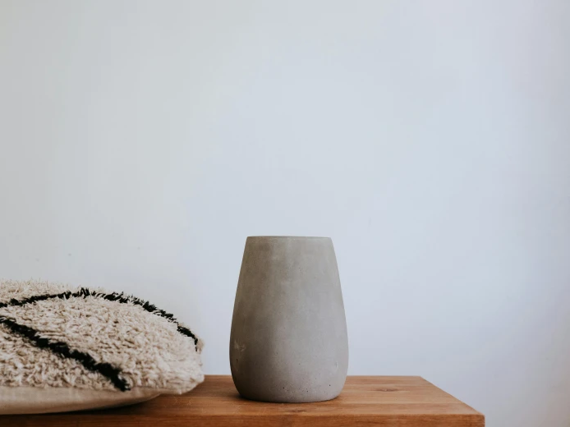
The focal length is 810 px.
### The gray concrete vase: how long? No need to be exact.
It measures roughly 8 in.

### the depth at the gray concrete vase? No need to be exact.
40 in from the camera.

### Estimate the gray concrete vase's real width, not how big it looks in the image. No need to be exact.
Looks like 6 in.

